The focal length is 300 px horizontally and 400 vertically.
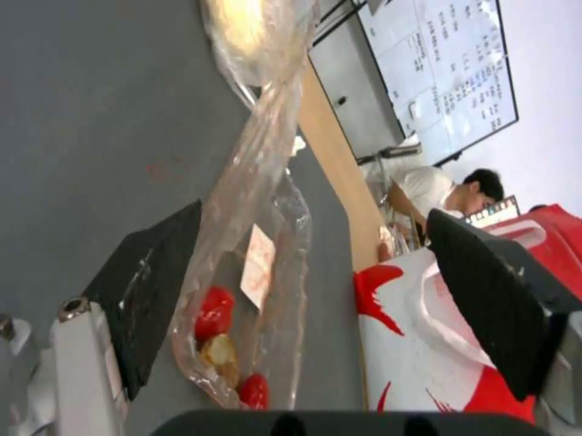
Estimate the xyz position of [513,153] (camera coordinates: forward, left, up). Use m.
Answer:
(2.806, -2.151, 0.480)

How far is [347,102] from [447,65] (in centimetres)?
97.4

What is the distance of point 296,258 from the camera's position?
11.10 inches

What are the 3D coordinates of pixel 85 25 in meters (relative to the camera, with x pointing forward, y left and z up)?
(0.181, 0.127, 0.090)

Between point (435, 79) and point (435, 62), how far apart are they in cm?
12.8

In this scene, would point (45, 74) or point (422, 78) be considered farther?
point (422, 78)

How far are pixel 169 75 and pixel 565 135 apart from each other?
355.0 centimetres

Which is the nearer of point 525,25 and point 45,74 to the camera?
point 45,74

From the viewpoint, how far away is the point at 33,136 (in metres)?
0.14

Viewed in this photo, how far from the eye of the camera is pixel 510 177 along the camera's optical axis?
2918mm

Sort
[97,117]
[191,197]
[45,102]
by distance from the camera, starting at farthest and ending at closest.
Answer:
[191,197] > [97,117] > [45,102]

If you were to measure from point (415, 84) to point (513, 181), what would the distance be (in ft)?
4.12

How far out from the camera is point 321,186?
1.563ft

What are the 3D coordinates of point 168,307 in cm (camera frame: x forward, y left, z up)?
(9.8, 4.0, -2.2)

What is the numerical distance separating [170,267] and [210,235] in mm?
127

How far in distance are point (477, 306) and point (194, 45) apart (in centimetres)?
27.5

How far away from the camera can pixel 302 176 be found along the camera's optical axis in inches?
16.61

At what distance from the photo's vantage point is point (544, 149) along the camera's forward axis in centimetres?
271.4

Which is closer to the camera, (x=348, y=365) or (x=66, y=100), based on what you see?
(x=66, y=100)

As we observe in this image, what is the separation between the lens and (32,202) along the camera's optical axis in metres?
0.13

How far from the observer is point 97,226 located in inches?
6.06

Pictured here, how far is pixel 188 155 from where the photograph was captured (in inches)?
8.96

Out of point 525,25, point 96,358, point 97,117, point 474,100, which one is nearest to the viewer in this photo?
point 96,358
